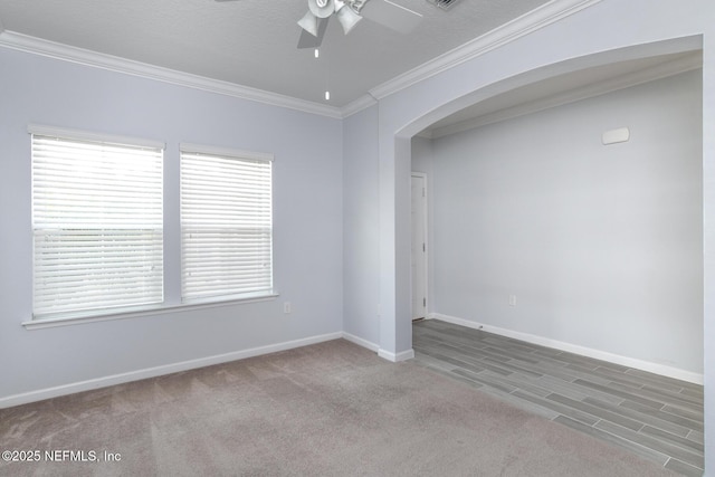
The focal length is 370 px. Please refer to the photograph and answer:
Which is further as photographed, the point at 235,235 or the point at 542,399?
the point at 235,235

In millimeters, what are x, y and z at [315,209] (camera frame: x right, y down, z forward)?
(-507, -352, 4523)

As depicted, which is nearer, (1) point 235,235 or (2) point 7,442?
(2) point 7,442

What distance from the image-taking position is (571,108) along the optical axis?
4129 millimetres

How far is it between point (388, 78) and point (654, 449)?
3.57m

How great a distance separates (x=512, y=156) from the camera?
15.6 feet

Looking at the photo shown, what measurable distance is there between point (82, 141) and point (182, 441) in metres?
2.56

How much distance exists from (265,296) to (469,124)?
3.52 m

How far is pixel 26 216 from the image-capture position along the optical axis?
295 centimetres

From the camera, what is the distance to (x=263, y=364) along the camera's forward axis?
12.5 ft

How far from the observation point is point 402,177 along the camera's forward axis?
3.98m

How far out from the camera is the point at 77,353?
314 cm

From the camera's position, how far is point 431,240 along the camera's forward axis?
19.0 ft

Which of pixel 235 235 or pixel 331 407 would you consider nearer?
pixel 331 407

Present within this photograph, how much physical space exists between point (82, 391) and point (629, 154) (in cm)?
545

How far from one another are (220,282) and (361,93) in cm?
253

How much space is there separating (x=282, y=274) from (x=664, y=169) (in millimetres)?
3937

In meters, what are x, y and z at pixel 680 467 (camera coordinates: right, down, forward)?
(1.85, 1.31, 2.13)

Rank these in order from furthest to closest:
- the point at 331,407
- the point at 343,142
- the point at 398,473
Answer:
the point at 343,142 > the point at 331,407 > the point at 398,473

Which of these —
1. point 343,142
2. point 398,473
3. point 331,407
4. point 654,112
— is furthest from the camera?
point 343,142

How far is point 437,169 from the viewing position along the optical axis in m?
5.74

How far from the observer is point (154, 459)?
7.34 ft

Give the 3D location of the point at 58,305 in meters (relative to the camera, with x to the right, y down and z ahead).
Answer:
(-2.47, 0.55, 3.09)
